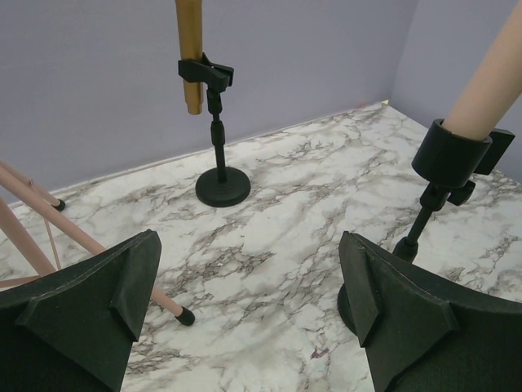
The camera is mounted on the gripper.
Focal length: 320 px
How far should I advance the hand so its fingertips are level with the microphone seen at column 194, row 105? About 383 millimeters.
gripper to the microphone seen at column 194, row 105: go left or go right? Looks like left.
